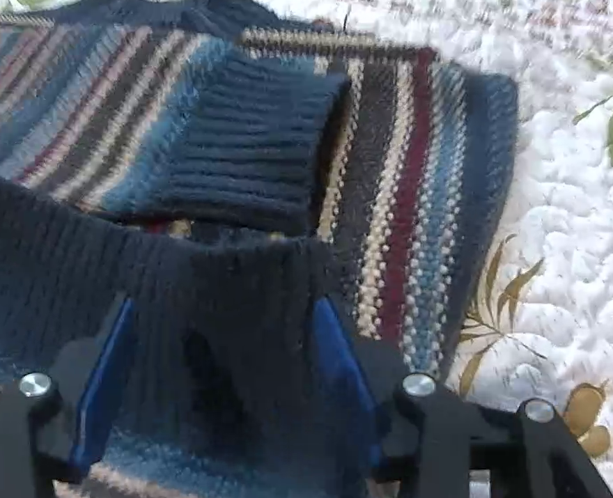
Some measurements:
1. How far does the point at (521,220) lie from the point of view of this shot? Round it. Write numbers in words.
nineteen centimetres
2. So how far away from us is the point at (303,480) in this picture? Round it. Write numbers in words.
fourteen centimetres
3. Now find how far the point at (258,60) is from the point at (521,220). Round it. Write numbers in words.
sixteen centimetres
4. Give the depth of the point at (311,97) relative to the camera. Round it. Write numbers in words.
nineteen centimetres
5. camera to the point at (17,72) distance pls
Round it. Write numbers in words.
twenty-three centimetres
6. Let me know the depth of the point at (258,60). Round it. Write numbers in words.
twenty-one centimetres
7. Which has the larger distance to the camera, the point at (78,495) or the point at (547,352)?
the point at (547,352)
